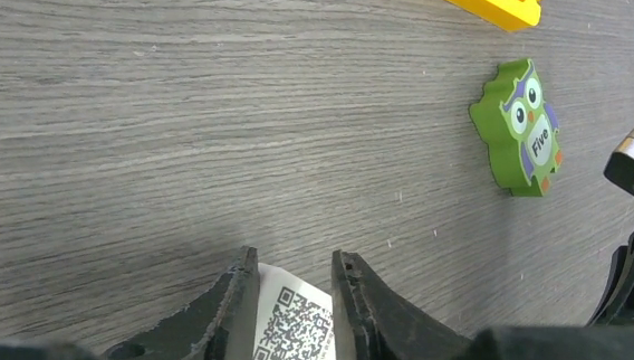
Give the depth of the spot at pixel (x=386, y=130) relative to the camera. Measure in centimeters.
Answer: Around 21.8 cm.
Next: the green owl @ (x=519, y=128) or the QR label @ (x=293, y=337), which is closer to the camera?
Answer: The nearer one is the QR label.
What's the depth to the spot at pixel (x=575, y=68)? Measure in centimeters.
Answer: That's 35.8 cm.
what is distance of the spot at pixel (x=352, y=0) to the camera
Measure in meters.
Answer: I'd say 0.207 m.
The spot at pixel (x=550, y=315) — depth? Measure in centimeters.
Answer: Its depth is about 32.1 cm.
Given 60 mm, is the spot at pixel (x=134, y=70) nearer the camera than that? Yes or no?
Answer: no
